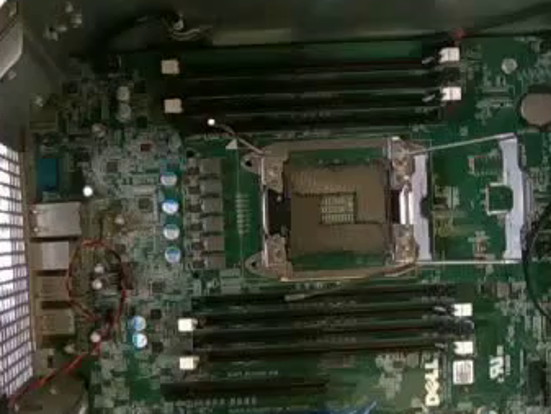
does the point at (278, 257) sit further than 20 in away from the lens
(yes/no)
No.
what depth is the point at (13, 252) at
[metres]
Approx. 0.279 m.
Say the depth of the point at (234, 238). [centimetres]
Approx. 36.3 cm.
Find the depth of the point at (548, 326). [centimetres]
Approx. 38.6 cm.
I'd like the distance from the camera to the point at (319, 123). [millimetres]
Approx. 373 mm.
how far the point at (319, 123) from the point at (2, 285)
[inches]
Approx. 7.9 in.
